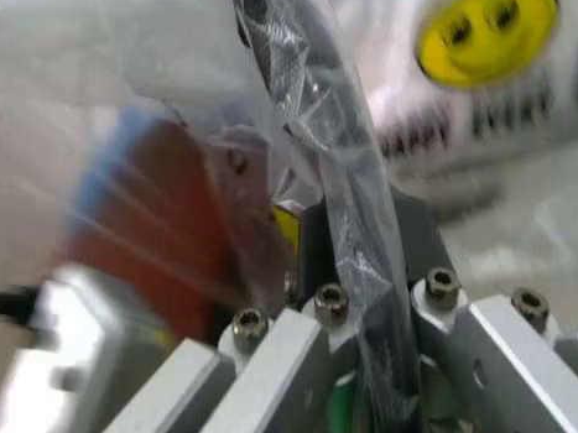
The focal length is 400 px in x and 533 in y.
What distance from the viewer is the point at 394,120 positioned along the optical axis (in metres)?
0.361

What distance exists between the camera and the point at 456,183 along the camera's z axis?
1.172ft

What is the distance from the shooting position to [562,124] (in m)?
0.306

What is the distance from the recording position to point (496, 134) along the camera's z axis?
12.92 inches

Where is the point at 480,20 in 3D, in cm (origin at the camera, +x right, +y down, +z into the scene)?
(15.4, -11.8, 30.7)

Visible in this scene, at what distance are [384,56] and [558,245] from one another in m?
0.198

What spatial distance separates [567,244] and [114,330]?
36.3 cm

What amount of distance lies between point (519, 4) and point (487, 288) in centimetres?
19.5

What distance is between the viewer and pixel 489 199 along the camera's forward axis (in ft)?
1.151

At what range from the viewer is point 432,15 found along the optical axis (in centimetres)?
32.3

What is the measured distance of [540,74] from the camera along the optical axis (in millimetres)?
300

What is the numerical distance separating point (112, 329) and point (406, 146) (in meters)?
0.298

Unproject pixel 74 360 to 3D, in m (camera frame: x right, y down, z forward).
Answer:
(-0.065, 0.033, 0.127)

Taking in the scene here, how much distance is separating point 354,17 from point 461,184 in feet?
0.486

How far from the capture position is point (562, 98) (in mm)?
300

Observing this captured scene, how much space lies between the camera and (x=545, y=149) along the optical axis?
31.7 cm

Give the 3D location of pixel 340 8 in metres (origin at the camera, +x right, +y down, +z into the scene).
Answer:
(0.046, -0.138, 0.346)
